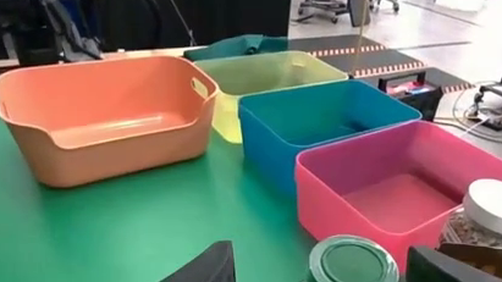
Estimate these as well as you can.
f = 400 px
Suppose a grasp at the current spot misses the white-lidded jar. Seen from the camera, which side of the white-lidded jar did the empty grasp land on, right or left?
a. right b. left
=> b
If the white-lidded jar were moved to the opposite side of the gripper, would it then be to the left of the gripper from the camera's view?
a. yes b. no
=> a
